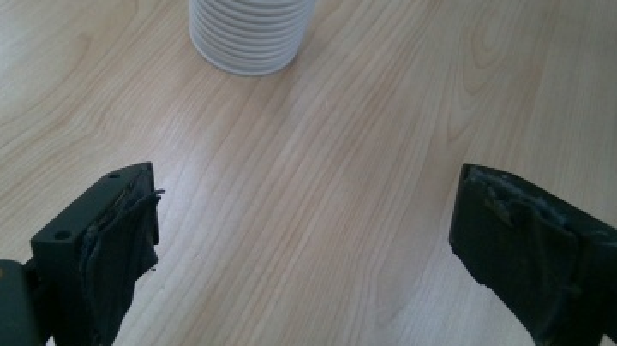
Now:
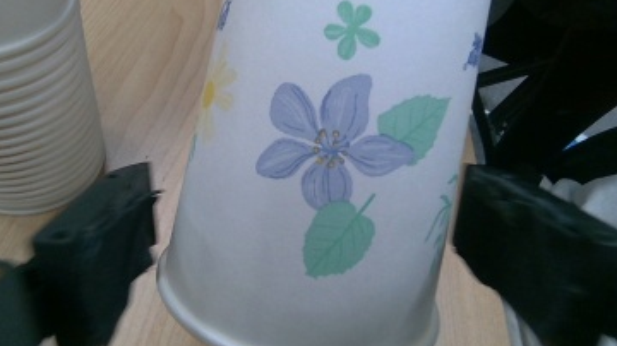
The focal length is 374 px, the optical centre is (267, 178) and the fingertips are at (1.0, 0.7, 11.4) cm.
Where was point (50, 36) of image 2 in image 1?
out of view
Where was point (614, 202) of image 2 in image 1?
out of view
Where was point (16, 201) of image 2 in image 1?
[234, 61]
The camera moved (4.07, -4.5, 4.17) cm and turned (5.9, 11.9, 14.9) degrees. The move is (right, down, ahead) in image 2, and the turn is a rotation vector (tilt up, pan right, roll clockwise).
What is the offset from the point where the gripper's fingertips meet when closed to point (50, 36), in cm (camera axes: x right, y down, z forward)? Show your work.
Match in image 1: out of view, so can't triangulate
Depth by eye ≈ 12.4 cm
Right of the camera = (x - centre x) × depth / focal length = (50 - 267) × 12.4 / 374 = -7.2 cm
Down from the camera = (y - centre y) × depth / focal length = (36 - 178) × 12.4 / 374 = -4.7 cm
From the fingertips = (right, down, depth) - fingertips = (-7.2, -4.7, 12.4) - (1.0, 0.7, 11.4) = (-8.2, -5.4, 1.0) cm
Between the fingers? no
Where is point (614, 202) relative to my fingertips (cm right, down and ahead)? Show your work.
Match in image 1: out of view, so can't triangulate
Depth by eye ≈ 24.8 cm
Right of the camera ≈ 23.3 cm
Down from the camera ≈ 1.6 cm
From the fingertips = (right, down, depth) - fingertips = (23.3, 1.6, 24.8) - (1.0, 0.7, 11.4) = (22.3, 0.9, 13.4) cm
Between the fingers? no
